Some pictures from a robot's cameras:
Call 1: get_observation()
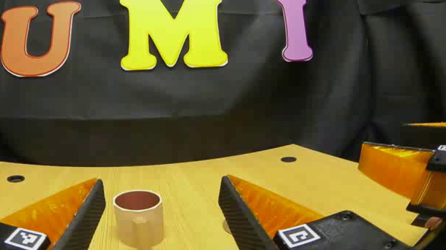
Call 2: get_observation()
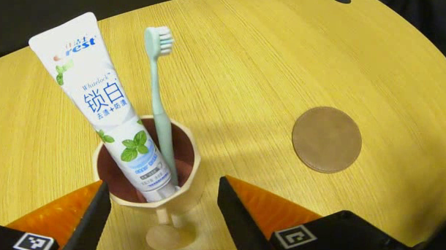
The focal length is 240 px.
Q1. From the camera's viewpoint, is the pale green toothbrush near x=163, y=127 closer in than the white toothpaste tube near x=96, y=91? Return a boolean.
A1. False

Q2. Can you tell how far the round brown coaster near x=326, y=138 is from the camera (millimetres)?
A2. 253

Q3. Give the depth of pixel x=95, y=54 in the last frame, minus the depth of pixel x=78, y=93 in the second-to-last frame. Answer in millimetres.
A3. -453

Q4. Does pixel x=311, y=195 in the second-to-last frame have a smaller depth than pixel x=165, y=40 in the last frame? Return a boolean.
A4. False

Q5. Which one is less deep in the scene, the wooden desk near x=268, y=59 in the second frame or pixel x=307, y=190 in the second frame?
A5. pixel x=307, y=190 in the second frame

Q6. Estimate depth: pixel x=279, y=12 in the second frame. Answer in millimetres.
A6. 375

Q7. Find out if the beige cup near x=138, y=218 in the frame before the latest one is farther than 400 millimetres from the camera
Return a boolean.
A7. False

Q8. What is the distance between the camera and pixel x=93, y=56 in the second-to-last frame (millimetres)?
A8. 568

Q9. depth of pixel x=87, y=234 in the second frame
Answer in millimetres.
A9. 90

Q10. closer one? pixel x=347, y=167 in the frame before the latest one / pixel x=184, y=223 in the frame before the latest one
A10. pixel x=184, y=223 in the frame before the latest one

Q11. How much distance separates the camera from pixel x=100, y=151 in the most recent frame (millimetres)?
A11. 149

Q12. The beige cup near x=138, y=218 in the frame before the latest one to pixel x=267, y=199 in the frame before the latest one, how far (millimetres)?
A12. 216

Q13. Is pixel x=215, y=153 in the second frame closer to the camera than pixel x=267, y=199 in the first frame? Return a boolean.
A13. False

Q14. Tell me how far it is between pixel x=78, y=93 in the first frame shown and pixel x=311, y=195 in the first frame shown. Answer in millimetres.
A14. 683

